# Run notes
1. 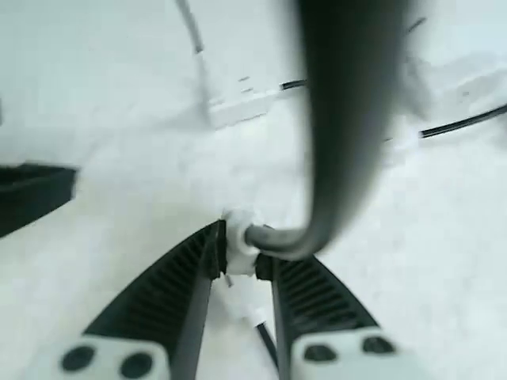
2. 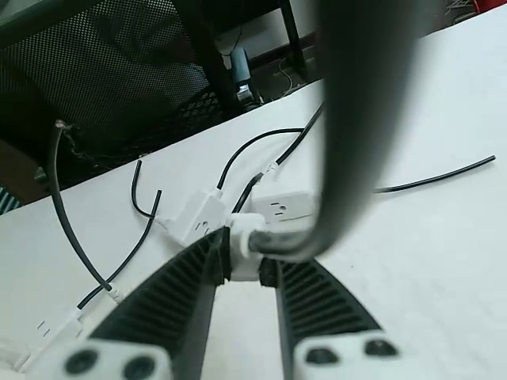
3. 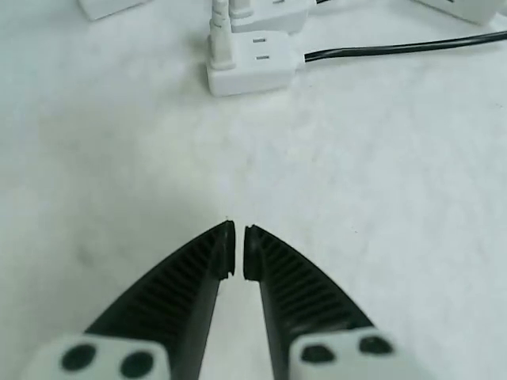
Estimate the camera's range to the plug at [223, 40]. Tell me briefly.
Somewhere near 0.187 metres.
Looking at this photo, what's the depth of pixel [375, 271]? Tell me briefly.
I'd estimate 0.178 metres.
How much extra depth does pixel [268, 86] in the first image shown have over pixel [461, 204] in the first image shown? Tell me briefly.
The gap is 0.039 metres.
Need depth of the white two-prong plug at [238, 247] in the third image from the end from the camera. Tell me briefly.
Estimated at 0.127 metres.
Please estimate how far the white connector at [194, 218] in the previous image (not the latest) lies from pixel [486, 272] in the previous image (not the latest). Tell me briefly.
Best guess: 0.205 metres.
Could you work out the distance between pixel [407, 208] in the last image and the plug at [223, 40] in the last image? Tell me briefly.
It comes to 0.131 metres.
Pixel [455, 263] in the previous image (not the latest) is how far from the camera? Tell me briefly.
About 0.231 metres from the camera.
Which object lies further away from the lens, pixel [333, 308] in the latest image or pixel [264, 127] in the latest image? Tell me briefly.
Pixel [264, 127] in the latest image is farther.
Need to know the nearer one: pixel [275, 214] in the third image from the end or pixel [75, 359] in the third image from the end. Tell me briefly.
Pixel [75, 359] in the third image from the end is closer.
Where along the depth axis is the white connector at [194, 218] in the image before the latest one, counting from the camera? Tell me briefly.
Estimated at 0.285 metres.
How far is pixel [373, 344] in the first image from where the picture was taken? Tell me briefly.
Looks like 0.078 metres.
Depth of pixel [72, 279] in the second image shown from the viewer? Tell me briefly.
Depth: 0.331 metres.
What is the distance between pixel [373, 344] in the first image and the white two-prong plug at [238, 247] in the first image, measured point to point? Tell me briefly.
My estimate is 0.060 metres.
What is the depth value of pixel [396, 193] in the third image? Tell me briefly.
0.192 metres, roughly.
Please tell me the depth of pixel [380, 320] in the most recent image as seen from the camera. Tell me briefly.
About 0.170 metres from the camera.
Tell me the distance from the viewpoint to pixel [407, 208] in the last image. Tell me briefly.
0.189 metres or so.
